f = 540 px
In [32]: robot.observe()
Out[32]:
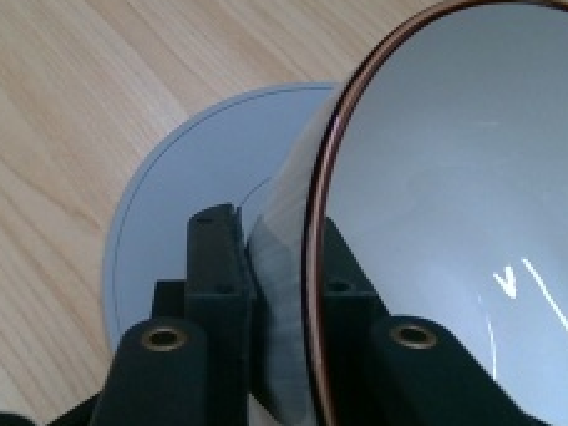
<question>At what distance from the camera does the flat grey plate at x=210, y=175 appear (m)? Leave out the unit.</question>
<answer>0.191</answer>
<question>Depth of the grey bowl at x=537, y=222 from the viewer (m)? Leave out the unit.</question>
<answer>0.163</answer>
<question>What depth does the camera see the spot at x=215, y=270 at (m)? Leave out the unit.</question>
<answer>0.083</answer>
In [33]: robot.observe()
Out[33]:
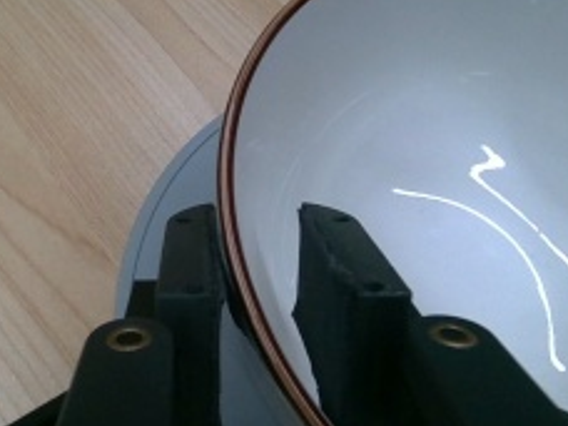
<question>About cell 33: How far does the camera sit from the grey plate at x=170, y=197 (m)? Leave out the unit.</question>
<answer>0.151</answer>
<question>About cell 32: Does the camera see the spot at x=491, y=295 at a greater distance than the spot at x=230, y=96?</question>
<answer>no</answer>
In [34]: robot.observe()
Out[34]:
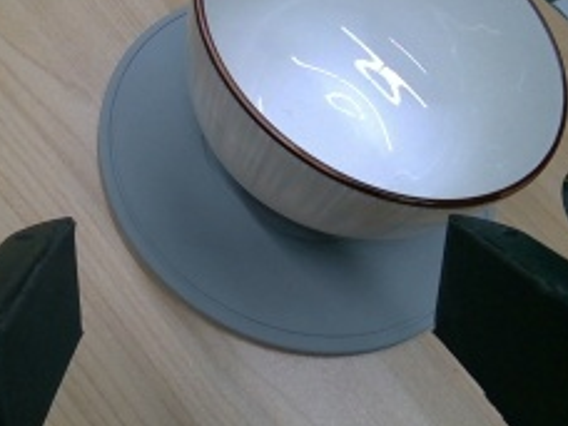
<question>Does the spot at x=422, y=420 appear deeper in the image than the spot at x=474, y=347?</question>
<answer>yes</answer>
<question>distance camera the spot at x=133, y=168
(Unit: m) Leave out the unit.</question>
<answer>0.187</answer>
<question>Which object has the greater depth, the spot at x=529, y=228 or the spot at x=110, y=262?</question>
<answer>spot at x=529, y=228</answer>
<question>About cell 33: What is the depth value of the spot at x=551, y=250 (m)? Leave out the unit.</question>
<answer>0.152</answer>
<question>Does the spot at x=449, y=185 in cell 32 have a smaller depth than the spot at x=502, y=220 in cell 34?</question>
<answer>yes</answer>
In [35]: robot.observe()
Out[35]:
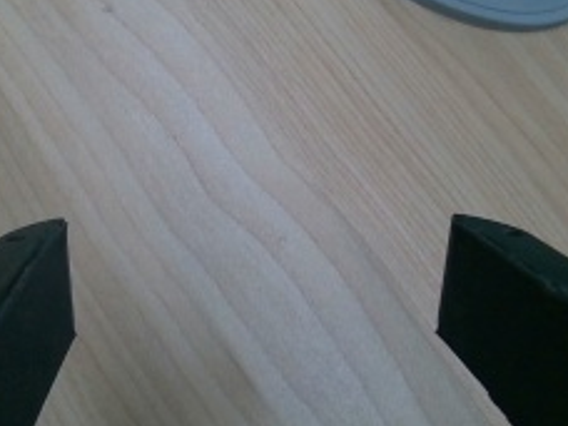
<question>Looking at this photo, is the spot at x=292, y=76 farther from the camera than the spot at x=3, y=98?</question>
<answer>yes</answer>
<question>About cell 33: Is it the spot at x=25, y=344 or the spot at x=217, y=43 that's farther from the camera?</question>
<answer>spot at x=217, y=43</answer>
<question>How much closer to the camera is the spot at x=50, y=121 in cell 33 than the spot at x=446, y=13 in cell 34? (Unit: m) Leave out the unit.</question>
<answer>0.031</answer>
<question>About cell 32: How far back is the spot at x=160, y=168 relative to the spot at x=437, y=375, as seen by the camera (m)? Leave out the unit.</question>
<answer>0.124</answer>
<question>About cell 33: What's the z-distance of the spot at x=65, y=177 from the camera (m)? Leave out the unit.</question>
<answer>0.153</answer>
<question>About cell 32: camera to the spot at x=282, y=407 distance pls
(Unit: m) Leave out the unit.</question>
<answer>0.077</answer>
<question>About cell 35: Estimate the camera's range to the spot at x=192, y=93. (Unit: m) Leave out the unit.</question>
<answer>0.167</answer>
